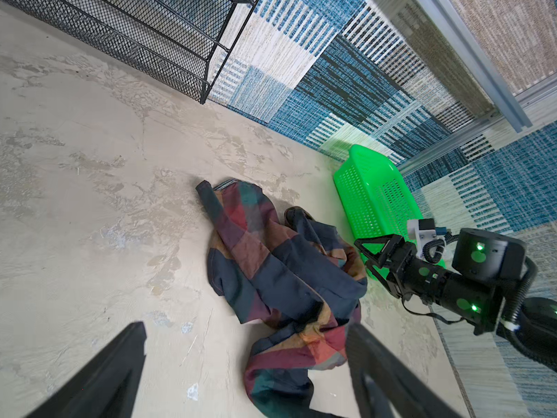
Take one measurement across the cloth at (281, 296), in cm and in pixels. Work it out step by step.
Actual span ≈ 21.2 cm
Endpoints: (229, 303), (366, 285)
Apparent span = √((366 - 229)² + (303 - 285)²) = 138 px
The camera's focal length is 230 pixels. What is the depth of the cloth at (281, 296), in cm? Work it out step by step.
Depth = focal length · actual span / apparent span = 230 · 21.2 / 138 = 35.3 cm
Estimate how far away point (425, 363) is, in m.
0.576
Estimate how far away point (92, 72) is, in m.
0.425
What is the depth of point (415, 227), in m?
0.455
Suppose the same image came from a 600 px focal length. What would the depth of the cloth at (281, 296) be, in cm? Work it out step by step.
Depth = focal length · actual span / apparent span = 600 · 21.2 / 138 = 92.2 cm
